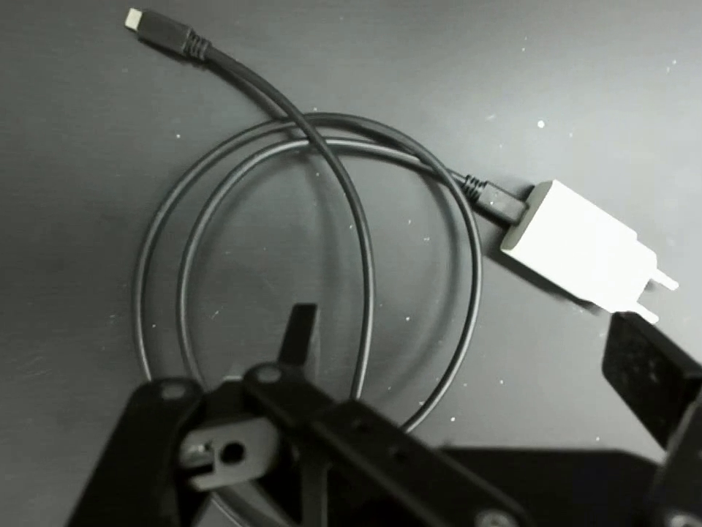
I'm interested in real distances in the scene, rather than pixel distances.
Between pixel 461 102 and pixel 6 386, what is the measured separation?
251 millimetres

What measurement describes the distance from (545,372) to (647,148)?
0.123 m

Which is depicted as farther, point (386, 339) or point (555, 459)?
point (386, 339)

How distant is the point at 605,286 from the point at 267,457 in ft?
0.641

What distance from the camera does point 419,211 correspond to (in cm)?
25.8

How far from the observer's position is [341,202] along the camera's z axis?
0.256 m

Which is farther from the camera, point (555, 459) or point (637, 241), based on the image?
point (637, 241)

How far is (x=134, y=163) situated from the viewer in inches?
9.75

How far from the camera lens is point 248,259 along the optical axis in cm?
25.5

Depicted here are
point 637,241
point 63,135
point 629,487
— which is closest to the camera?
point 629,487

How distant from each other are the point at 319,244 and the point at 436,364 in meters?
0.083

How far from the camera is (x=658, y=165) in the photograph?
26.6 cm

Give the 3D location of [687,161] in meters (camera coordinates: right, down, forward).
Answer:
(0.170, -0.052, 0.267)

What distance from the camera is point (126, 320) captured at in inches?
9.99

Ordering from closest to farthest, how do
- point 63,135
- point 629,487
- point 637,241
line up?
point 629,487 → point 63,135 → point 637,241

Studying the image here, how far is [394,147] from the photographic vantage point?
10.03 inches

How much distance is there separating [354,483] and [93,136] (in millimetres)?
219

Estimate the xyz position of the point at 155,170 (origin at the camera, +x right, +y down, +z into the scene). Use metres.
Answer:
(-0.089, -0.043, 0.249)

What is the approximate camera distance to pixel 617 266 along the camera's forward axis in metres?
0.249

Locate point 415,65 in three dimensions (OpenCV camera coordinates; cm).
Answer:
(3.1, -9.4, 25.3)

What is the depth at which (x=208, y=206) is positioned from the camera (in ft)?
0.794

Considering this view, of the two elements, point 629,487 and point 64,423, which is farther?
point 64,423

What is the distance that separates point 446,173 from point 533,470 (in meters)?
0.175
